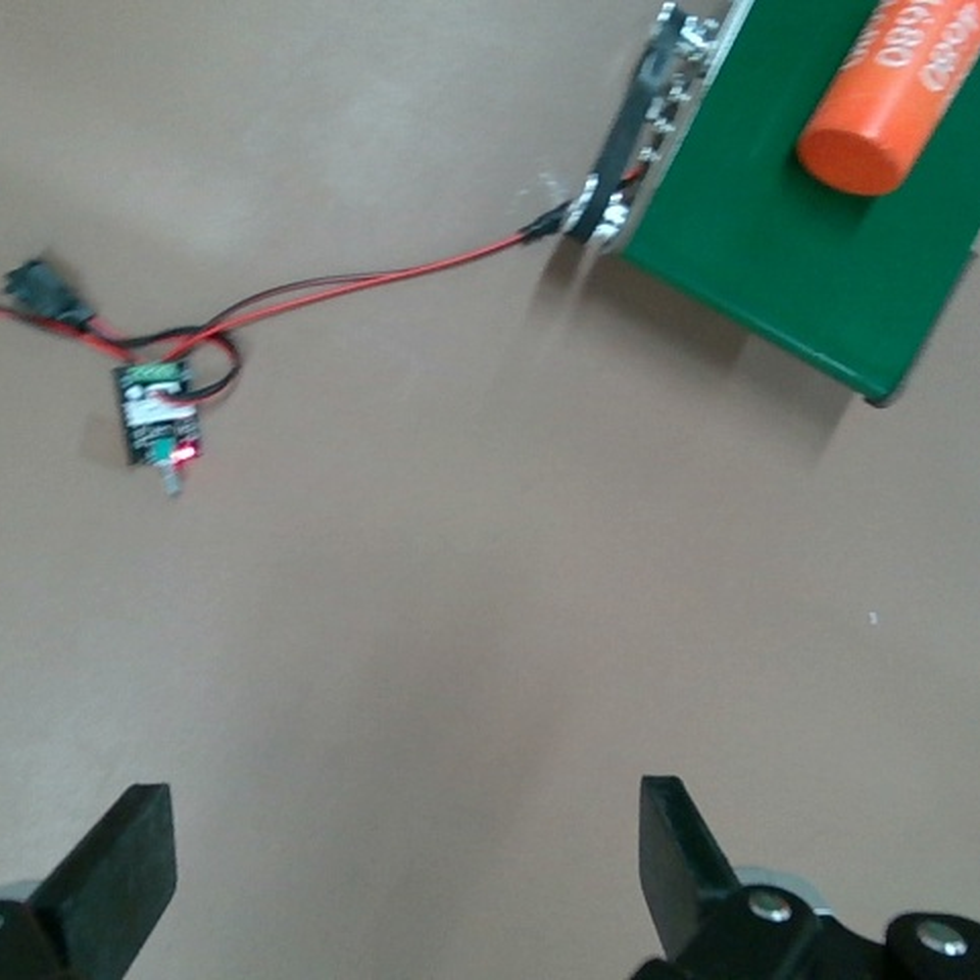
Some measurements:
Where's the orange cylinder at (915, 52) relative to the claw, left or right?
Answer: right
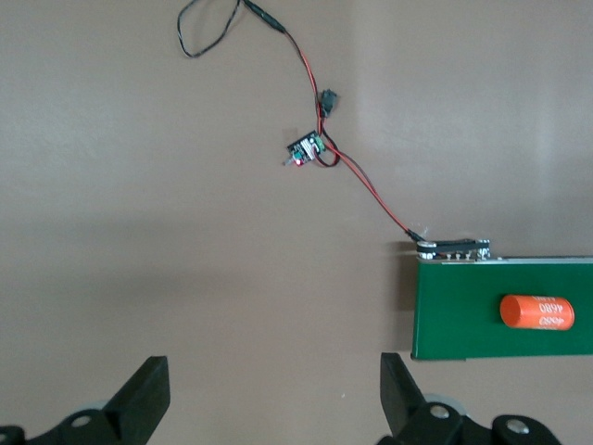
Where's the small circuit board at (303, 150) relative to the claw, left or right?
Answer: right
